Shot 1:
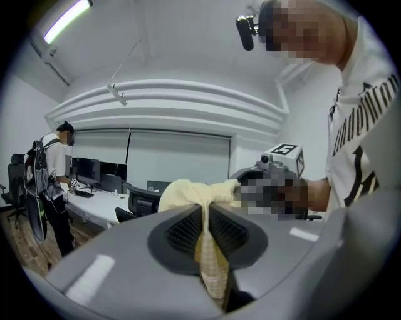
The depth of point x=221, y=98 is 1.02 meters.
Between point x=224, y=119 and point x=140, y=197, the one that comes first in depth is point x=140, y=197.
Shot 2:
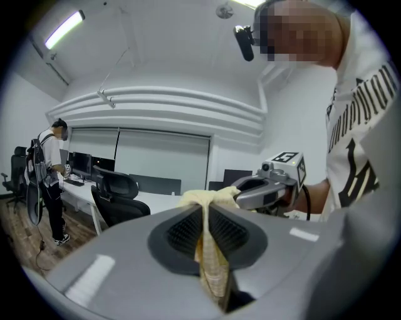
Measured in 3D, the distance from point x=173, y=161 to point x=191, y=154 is 0.32 meters.
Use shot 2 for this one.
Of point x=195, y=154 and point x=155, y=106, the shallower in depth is point x=155, y=106.
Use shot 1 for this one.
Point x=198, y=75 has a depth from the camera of 1.30 meters.
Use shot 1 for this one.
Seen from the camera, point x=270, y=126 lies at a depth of 1.41 meters.
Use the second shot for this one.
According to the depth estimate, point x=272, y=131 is 1.45 meters from the camera.
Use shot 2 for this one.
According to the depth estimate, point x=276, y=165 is 0.19 meters from the camera.
